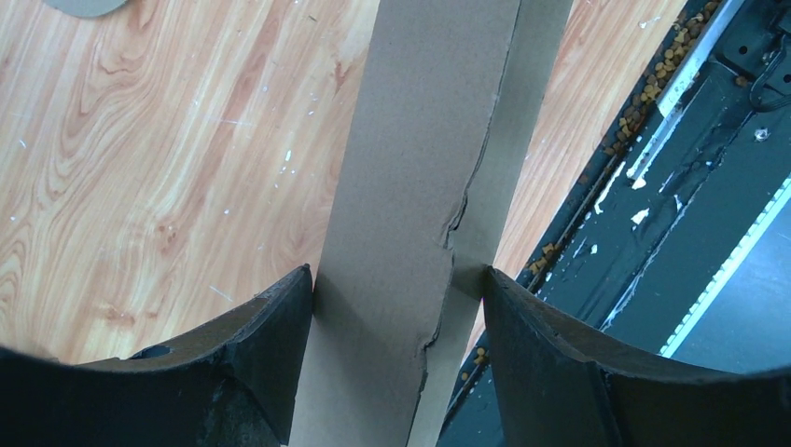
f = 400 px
Operator: Determine whether the cardboard at pixel (437, 143) is within 10cm of the end-effector fingertips.
Robot: yes
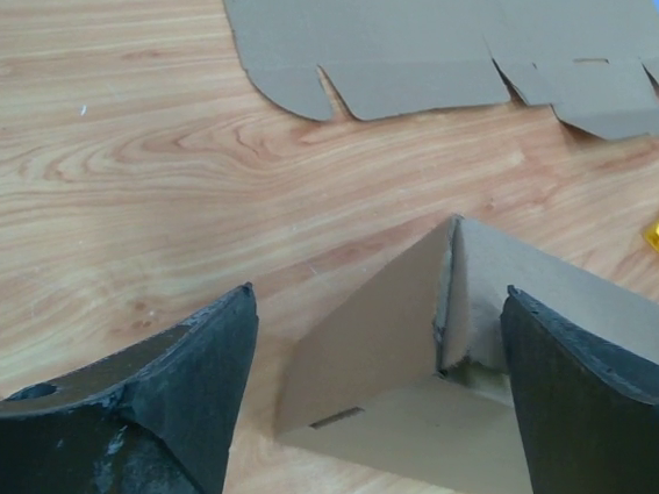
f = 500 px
Operator: Determine whether the cardboard at pixel (424, 28) is within 30cm of the end-effector fingertips.
Robot: no
